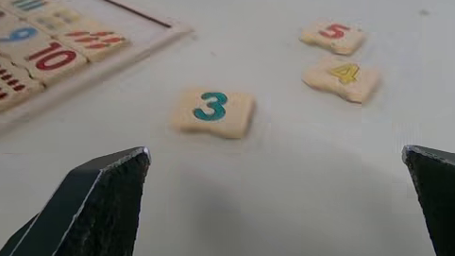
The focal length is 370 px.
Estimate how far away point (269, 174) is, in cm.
14.9
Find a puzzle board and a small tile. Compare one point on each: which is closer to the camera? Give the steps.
Puzzle board: at (144, 31), depth ≈ 22.9 cm
Small tile: at (218, 113), depth ≈ 17.1 cm
Depths: 17.1 < 22.9
Closer: small tile
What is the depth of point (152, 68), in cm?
20.3
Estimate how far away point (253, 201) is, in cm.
13.9
